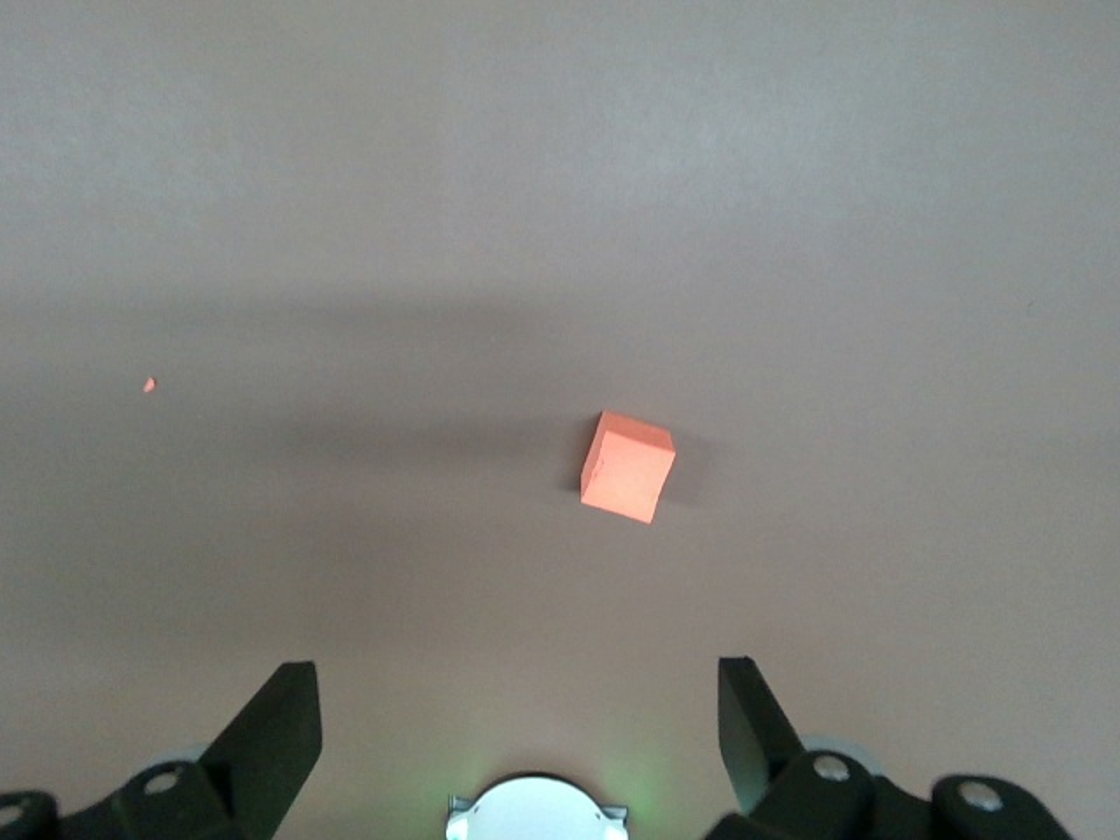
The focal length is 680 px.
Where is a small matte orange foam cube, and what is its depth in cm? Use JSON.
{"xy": [632, 454], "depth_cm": 52.3}
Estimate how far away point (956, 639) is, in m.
0.63
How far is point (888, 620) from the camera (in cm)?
62.6
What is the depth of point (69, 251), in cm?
55.8
